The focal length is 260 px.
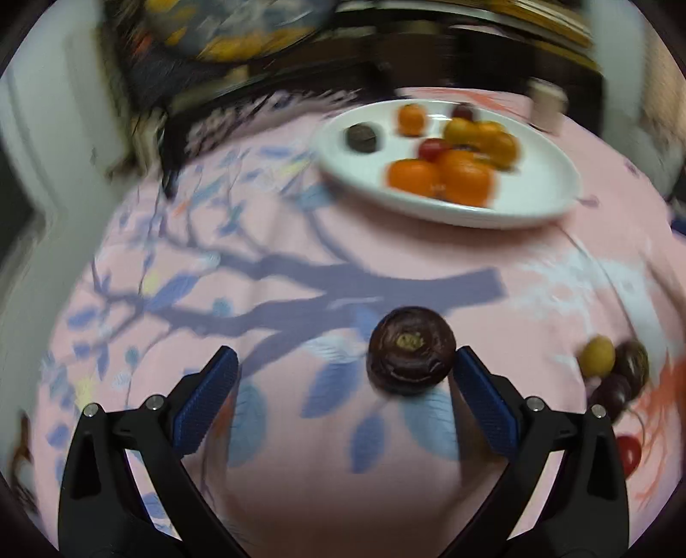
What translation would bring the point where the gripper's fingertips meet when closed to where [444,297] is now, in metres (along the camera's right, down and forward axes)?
(0.058, -0.020, 0.011)

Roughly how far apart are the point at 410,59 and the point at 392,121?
89.4cm

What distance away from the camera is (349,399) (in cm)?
11.3

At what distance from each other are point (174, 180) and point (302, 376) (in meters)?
0.315

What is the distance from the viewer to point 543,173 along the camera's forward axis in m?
0.199

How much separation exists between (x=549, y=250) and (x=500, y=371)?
10.6cm

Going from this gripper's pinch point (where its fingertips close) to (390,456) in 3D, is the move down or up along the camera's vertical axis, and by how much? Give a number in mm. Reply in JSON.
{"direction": "down", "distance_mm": 46}

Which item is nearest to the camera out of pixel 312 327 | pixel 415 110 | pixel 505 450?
pixel 505 450

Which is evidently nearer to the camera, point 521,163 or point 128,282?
point 128,282

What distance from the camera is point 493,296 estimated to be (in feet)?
0.449

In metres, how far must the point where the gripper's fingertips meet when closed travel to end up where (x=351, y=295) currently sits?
0.028

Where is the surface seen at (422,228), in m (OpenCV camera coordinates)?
(0.055, -0.031, 0.177)

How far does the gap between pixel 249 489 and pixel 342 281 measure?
12.6 cm

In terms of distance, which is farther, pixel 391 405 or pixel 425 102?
pixel 425 102

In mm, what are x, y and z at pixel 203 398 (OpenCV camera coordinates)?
(-50, 46, 77)

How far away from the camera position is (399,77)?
0.871m

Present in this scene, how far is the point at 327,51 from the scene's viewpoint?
82.9cm

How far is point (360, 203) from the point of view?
0.199 metres

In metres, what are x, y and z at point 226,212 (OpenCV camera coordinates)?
(-0.109, -0.055, 0.224)

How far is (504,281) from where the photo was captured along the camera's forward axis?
14.2 cm

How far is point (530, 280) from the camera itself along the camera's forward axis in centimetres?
13.8

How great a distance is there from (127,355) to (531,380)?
0.258 m

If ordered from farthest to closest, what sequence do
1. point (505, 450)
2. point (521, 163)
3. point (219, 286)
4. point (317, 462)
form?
point (521, 163), point (219, 286), point (317, 462), point (505, 450)

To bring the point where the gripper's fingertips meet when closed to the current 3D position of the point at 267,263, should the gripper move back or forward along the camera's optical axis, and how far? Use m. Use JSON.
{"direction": "forward", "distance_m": 0.043}

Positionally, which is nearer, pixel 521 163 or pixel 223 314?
pixel 223 314

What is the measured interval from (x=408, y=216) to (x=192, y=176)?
0.967 feet

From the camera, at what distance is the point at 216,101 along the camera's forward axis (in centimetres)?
28.6
